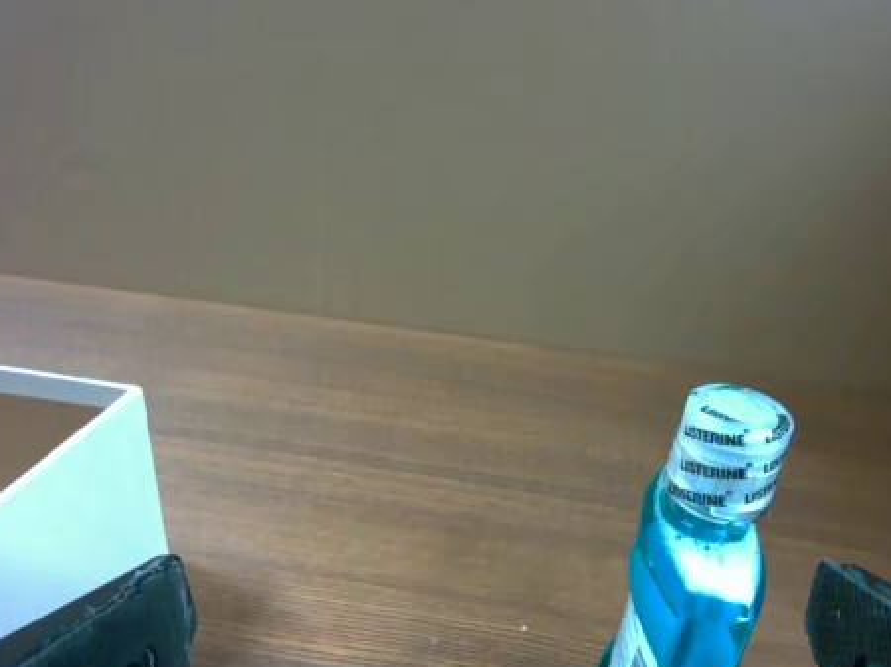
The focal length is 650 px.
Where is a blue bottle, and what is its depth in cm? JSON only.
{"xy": [695, 561], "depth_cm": 18.8}
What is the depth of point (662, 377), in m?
0.60
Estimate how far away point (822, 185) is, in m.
0.56
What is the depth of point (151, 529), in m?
0.32
